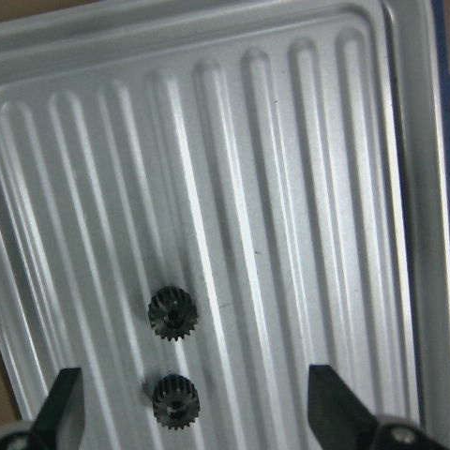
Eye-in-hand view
> fingertips—the small black toothed bearing gear at [176, 408] distance?
5.1 cm, roughly.
